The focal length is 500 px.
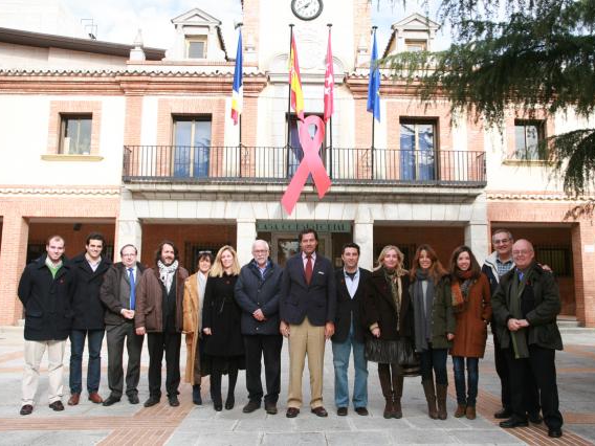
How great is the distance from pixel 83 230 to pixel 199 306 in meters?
12.5

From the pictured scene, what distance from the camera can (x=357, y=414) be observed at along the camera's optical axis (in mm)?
5075

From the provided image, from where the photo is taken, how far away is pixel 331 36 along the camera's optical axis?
14.2m

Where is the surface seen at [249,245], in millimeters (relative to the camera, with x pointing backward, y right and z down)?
(-12902, -1229, 582)

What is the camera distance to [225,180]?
12766 mm

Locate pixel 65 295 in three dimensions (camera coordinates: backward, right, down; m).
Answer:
(-5.49, -2.53, 0.79)

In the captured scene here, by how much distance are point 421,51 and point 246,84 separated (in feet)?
30.3

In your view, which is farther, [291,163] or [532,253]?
[291,163]

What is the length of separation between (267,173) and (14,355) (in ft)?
23.5

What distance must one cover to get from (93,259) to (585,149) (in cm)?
579

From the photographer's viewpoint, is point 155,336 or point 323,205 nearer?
point 155,336

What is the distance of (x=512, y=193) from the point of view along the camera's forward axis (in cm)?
1332

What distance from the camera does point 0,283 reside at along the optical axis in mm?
13206

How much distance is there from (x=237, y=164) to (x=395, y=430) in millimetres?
9826

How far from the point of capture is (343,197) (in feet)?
42.4

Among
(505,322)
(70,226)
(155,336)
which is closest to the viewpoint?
(505,322)

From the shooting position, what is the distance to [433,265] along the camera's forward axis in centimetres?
515

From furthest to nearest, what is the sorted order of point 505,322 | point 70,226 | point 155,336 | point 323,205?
1. point 70,226
2. point 323,205
3. point 155,336
4. point 505,322

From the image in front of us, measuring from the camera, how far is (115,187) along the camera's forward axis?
13.4m

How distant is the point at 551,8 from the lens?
4319 mm

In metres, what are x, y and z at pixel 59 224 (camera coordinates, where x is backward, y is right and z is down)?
(-16.58, -7.85, 0.05)

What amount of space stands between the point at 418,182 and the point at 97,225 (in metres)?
10.5
